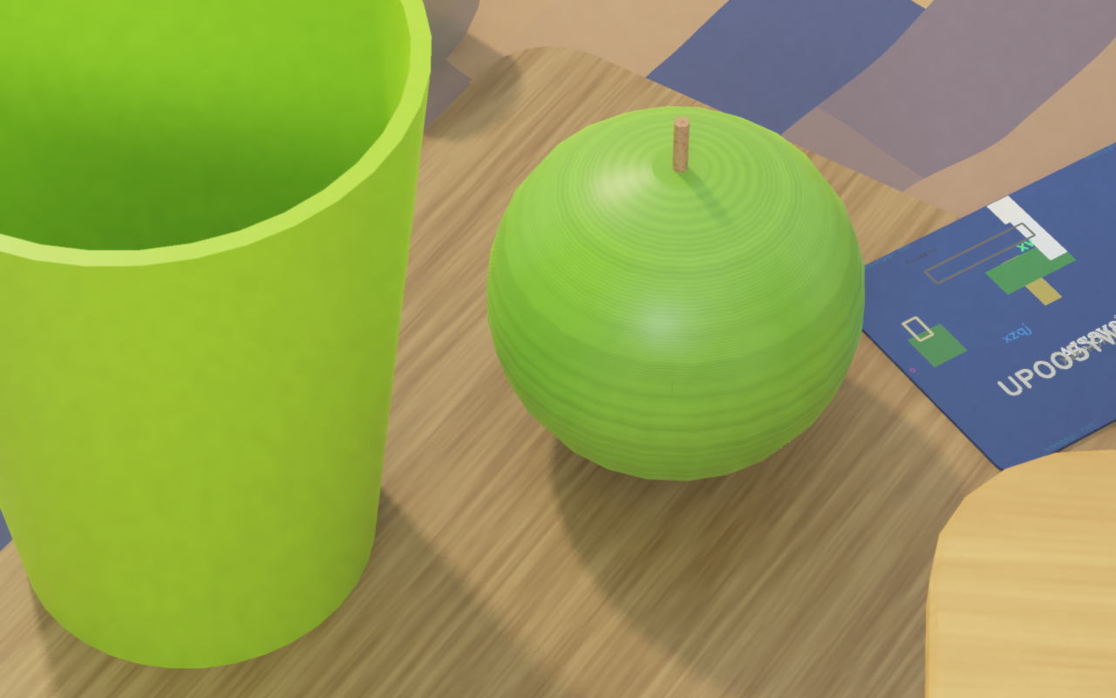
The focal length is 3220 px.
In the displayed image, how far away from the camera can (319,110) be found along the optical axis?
0.51 metres

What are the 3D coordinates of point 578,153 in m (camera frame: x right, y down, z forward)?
(0.003, -0.032, 0.531)

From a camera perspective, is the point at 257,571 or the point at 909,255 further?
the point at 909,255

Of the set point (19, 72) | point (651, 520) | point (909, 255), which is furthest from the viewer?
point (909, 255)

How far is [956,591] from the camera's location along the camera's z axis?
400mm

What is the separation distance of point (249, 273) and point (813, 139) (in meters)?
0.19

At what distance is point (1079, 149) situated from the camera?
0.61 metres

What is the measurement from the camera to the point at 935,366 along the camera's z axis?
57.2cm

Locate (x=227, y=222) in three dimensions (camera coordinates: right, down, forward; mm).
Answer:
(-55, -21, 538)

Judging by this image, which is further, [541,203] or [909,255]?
[909,255]

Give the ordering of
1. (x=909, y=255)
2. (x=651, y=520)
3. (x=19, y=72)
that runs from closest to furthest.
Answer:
(x=19, y=72), (x=651, y=520), (x=909, y=255)

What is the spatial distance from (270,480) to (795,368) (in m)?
0.09

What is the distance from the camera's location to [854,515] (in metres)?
0.55

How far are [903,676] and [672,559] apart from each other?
0.04m

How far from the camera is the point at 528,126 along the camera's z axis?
0.61 metres

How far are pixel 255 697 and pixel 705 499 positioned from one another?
8.5 centimetres

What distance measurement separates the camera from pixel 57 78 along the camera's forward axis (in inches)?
20.21

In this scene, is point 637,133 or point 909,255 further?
point 909,255

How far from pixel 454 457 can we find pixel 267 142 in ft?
0.23

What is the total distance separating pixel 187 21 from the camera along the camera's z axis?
51.3 centimetres

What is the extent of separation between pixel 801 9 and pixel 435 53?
2.92 inches

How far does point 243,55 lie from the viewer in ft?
1.69

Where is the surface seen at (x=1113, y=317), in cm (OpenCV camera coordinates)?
(10.0, -0.6, 58.0)
